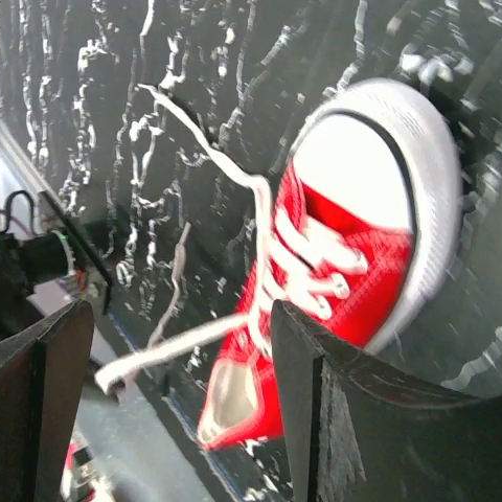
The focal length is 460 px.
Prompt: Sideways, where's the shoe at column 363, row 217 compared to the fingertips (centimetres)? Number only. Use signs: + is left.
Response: -8.1

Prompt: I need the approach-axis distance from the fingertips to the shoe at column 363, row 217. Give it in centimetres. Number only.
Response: 6.0

